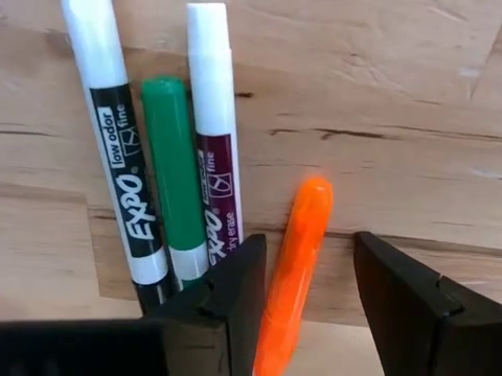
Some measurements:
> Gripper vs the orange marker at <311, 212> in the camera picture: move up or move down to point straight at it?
up
